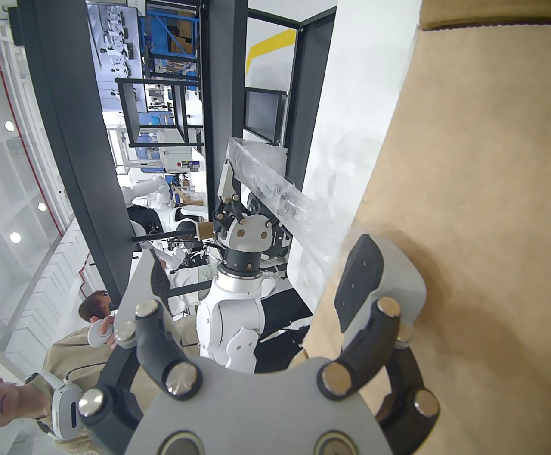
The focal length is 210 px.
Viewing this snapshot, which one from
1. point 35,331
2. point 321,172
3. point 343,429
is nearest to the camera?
point 343,429

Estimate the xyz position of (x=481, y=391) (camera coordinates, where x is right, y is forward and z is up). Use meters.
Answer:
(0.079, 0.067, -0.059)

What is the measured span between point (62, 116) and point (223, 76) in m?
0.336

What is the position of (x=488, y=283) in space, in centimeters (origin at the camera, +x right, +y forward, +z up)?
(7.3, 6.3, -1.8)

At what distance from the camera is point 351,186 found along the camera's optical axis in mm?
323

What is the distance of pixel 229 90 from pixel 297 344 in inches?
34.02

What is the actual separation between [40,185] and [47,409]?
4.734m

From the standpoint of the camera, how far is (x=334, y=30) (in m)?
0.293

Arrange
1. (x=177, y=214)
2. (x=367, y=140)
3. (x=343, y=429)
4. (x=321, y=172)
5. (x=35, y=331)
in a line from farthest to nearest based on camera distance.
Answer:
(x=35, y=331) → (x=177, y=214) → (x=321, y=172) → (x=367, y=140) → (x=343, y=429)

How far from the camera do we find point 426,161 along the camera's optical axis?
2.95 inches

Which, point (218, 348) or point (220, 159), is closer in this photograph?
point (218, 348)

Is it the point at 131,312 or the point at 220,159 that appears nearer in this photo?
the point at 131,312

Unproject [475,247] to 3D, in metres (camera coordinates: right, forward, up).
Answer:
(0.070, 0.065, -0.006)

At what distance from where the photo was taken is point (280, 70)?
1.435 meters

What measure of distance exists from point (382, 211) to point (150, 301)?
0.356 ft

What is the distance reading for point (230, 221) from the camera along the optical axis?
291mm

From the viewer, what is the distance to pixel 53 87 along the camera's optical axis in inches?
12.57

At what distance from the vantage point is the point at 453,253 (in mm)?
72

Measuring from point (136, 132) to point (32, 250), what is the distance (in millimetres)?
3975

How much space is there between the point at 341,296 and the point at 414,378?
3.9 centimetres

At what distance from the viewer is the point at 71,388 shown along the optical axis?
0.600 m

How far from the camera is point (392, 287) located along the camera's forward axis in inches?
3.06
